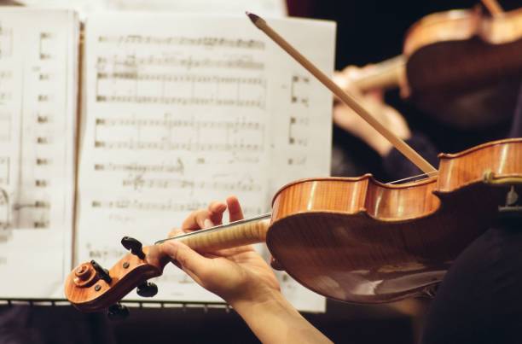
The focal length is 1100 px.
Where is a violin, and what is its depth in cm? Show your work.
Location: (345, 230)
Opposite edges: (65, 292), (519, 193)
Size in pixels = √((519 - 65)² + (292 - 193)²) = 465 px
True size ≈ 46.4 cm
Depth = focal length · true size / size in pixels = 1100 · 46.4 / 465 = 109.8 cm
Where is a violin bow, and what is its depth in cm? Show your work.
Location: (345, 97)
Opposite edges: (246, 12), (434, 174)
Size in pixels = √((434 - 246)² + (174 - 12)²) = 248 px
True size ≈ 27.8 cm
Depth = focal length · true size / size in pixels = 1100 · 27.8 / 248 = 123.3 cm
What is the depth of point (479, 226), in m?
1.068
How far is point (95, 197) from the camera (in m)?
1.411
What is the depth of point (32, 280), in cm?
138.8
